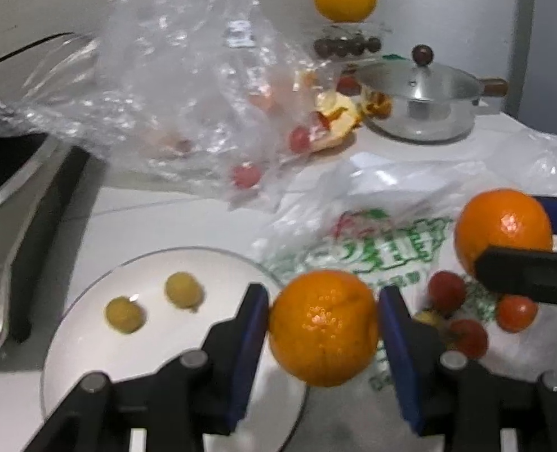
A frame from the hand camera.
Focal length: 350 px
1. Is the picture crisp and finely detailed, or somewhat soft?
Somewhat soft
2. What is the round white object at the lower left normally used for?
Serving or holding food
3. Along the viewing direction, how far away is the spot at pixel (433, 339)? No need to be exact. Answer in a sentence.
The depth of the spot at pixel (433, 339) is 0.08 m.
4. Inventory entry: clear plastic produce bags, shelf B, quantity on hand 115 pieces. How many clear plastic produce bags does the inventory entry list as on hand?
The entry lists 115 pieces on hand.
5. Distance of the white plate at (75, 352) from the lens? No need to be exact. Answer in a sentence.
The white plate at (75, 352) appears at a camera distance of 0.20 m.
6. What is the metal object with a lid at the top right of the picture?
A cooking pot
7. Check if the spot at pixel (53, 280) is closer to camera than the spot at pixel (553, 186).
No
